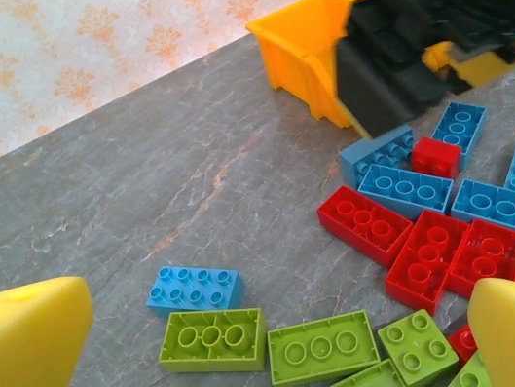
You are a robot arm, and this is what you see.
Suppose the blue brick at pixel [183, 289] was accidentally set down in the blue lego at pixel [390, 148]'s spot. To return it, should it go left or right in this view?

left

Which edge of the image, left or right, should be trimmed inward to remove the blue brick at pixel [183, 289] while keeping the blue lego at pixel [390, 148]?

left

